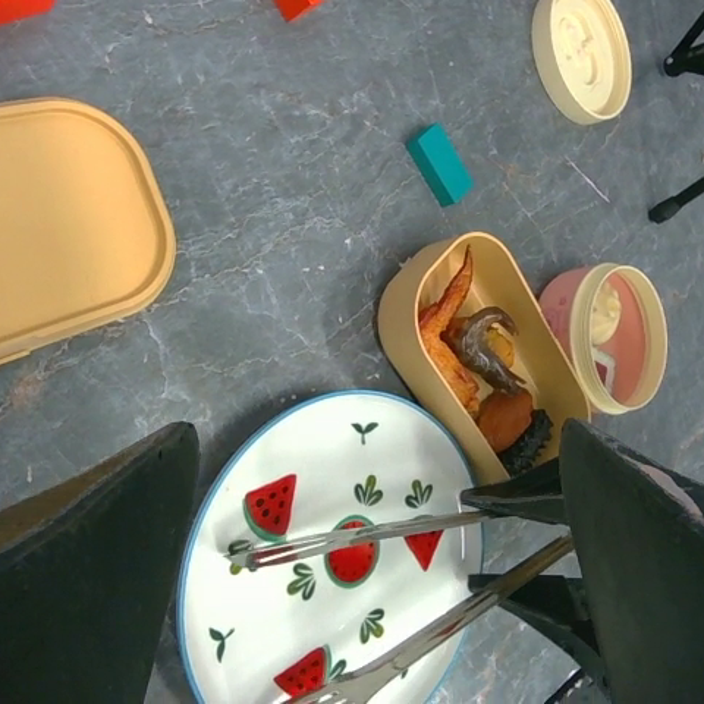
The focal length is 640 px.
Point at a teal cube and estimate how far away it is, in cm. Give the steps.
Pixel: (431, 150)
Edge pixels: (421, 132), (460, 199)
Apparent size = √((460 − 421)² + (199 − 132)²) = 78 px
True size ≈ 5.1 cm
Depth = focal length × true size / apparent size = 640 × 5.1 / 78 = 41.8 cm
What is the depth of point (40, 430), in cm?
27.8
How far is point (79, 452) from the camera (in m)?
0.29
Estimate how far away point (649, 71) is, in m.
0.62
